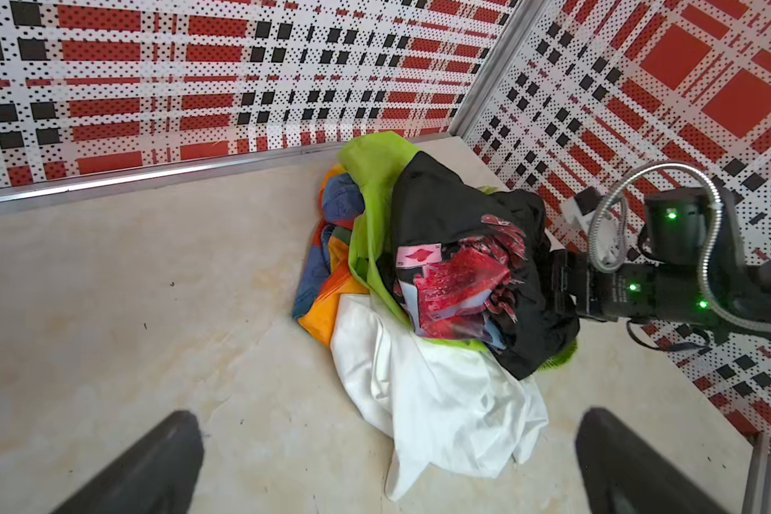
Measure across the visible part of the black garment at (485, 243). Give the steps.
Physical size ≈ 25.4 cm
Edges: (410, 162), (574, 339)
Size in pixels = sqrt((574 - 410)^2 + (339 - 162)^2) = 241 px
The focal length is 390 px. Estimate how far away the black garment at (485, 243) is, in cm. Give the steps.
Distance from the camera = focal length * physical size / size in pixels = 390 * 25.4 / 241 = 41.1 cm
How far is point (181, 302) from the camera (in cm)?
40.4
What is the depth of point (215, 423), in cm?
34.7
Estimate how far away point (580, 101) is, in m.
0.73
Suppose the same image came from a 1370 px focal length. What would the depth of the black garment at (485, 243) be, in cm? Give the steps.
Distance from the camera = focal length * physical size / size in pixels = 1370 * 25.4 / 241 = 144.4 cm
